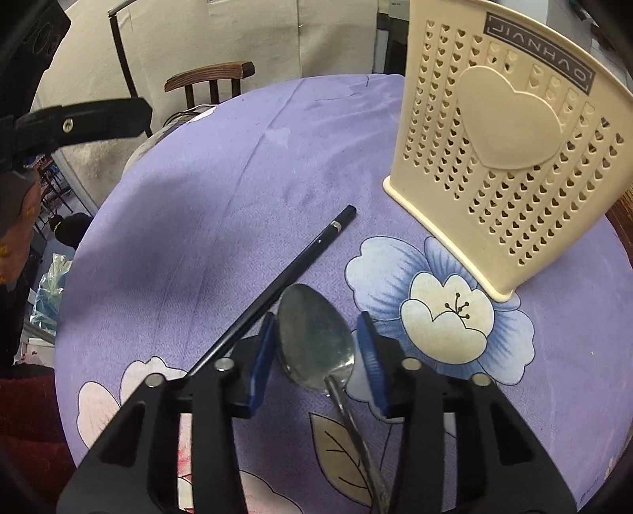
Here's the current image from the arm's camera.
| point 150,308 camera distance (mm) | 131 |
| closest to lens, the spoon at 315,340 or the chopstick at 277,283 | spoon |
| point 150,308 / the spoon at 315,340 distance (mm) | 110 |
| depth to point 519,260 (mm) | 106 |
| real distance point 383,246 to the chopstick at 277,283 (mm) | 72 |
| depth to point 389,182 (mm) | 183 |
